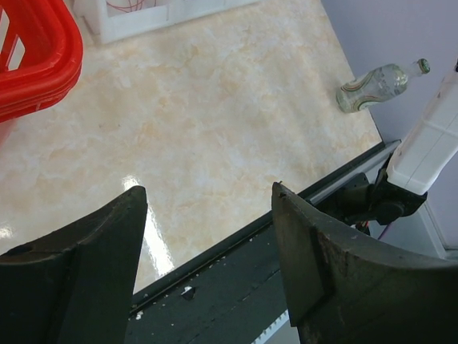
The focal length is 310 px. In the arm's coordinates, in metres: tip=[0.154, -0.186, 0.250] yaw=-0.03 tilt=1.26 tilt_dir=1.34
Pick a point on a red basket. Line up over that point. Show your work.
Red basket: at (24, 22)
Spot straight below the gripper: (93, 230)
Gap right in the picture: about -0.089 m
Gap up in the picture: about 0.071 m
Picture right, in the arm's axes = (cos(yaw), sin(yaw)) = (cos(-0.03), sin(-0.03)) = (1.000, -0.030)
Picture up, in the arm's axes = (-sin(yaw), cos(yaw)) = (0.030, 1.000)
Move = gap right * picture right + gap up * picture up = -0.089 * (1.000, -0.030) + 0.071 * (0.030, 1.000) = (-0.087, 0.074) m
Target = tip + move = (0.154, -0.186) + (-0.087, 0.074) = (0.067, -0.112) m
Distance to move = sqrt((-0.087)^2 + 0.074^2) = 0.114 m
Lined up to begin with (within 0.02 m)? 0.114 >= 0.02, so no
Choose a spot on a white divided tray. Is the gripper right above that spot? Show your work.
White divided tray: at (159, 6)
Spot straight below the gripper: (93, 230)
Gap right in the picture: about 0.039 m
Gap up in the picture: about 0.287 m
Picture right, in the arm's axes = (cos(yaw), sin(yaw)) = (cos(-0.03), sin(-0.03)) = (1.000, -0.030)
Picture up, in the arm's axes = (-sin(yaw), cos(yaw)) = (0.030, 1.000)
Move = gap right * picture right + gap up * picture up = 0.039 * (1.000, -0.030) + 0.287 * (0.030, 1.000) = (0.048, 0.286) m
Target = tip + move = (0.154, -0.186) + (0.048, 0.286) = (0.202, 0.100) m
Distance to move = sqrt(0.048^2 + 0.286^2) = 0.290 m
Lined up (within 0.02 m)? 0.290 >= 0.02, so no
